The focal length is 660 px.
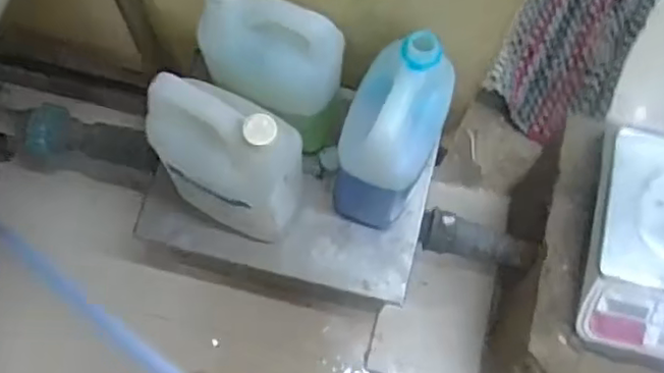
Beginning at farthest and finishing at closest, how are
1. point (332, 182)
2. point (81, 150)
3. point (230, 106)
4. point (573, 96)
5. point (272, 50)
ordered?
point (573, 96), point (81, 150), point (332, 182), point (272, 50), point (230, 106)

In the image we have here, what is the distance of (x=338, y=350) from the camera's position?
1.215m

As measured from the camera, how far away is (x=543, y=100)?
1.380 m

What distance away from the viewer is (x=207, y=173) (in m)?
0.845

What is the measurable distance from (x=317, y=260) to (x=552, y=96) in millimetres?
663

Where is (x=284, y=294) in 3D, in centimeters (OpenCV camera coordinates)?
(-8.7, 19.7, 121.8)

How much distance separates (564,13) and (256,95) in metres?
0.825

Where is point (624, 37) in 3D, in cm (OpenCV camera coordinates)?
(61.5, -31.4, 139.6)

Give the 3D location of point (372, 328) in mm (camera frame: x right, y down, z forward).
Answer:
(74, 262, 1224)

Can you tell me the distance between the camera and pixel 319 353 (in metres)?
1.210

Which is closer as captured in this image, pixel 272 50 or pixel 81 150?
pixel 272 50

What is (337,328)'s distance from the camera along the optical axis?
3.999 ft

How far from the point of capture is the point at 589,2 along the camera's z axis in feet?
4.601

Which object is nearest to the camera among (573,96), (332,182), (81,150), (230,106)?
(230,106)

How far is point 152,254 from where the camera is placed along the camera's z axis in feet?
4.183

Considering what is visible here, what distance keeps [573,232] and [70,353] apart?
917 mm

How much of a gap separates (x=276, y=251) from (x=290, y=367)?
0.928 feet

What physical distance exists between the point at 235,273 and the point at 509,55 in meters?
0.722

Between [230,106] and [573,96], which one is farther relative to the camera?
[573,96]

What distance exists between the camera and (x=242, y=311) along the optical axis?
1.226 m

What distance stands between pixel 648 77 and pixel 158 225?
136.4 centimetres

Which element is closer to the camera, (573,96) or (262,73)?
(262,73)

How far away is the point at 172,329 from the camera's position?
1.281 m
